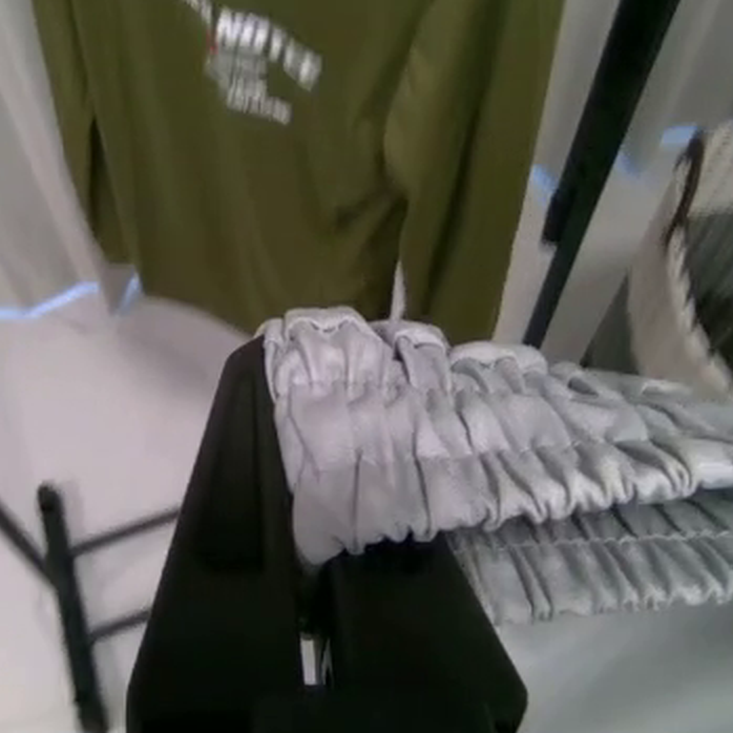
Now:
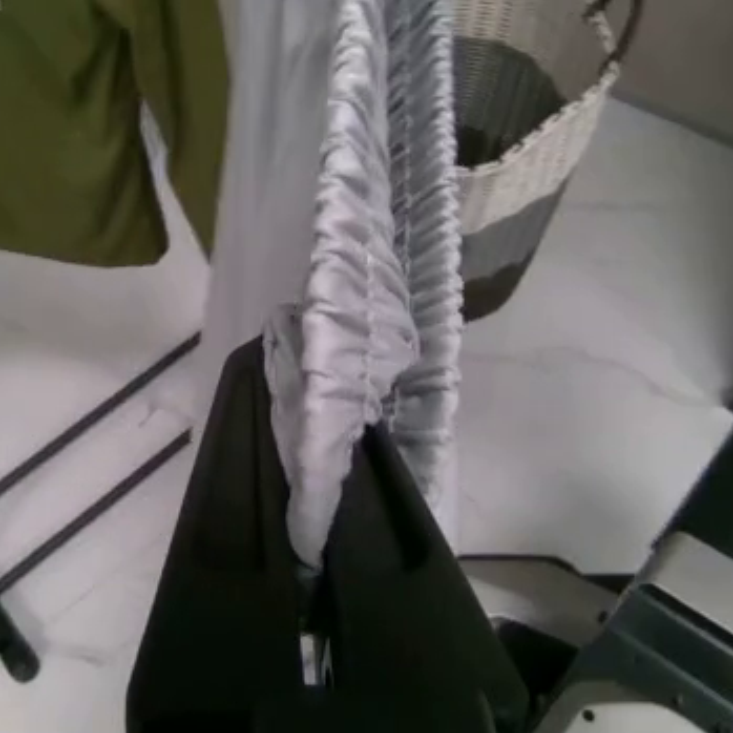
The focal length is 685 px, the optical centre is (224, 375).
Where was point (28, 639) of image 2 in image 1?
[107, 698]
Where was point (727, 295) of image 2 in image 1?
out of view
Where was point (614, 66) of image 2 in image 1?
out of view
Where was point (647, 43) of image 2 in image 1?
out of view
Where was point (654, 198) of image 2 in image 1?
out of view
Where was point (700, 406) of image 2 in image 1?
out of view
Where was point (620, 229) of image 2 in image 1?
out of view
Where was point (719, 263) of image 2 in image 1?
out of view
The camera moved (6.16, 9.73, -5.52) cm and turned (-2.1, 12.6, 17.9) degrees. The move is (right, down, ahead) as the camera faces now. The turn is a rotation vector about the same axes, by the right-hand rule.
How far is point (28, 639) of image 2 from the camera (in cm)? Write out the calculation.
Same point in image 1: (107, 698)
Lens distortion: small
Corrected for the turn = (107, 698) rotated by (2.1, -12.6, -17.9) degrees = (57, 727)
Parallax in y = 727 − 639 = 88 px
Pixels from centre = 727 − 375 = 352 px
Depth = (focal length × move down − pixels from centre × move ahead) ÷ parallax = (685 × 9.73 − 352 × (-5.52)) ÷ 88 = (6665.05 − (-1943.04)) ÷ 88 = 8608.09 ÷ 88 = 97.8 cm
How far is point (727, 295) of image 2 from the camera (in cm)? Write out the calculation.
Same point in image 1: out of view, so can't triangulate
Estimated depth ≈ 116.1 cm
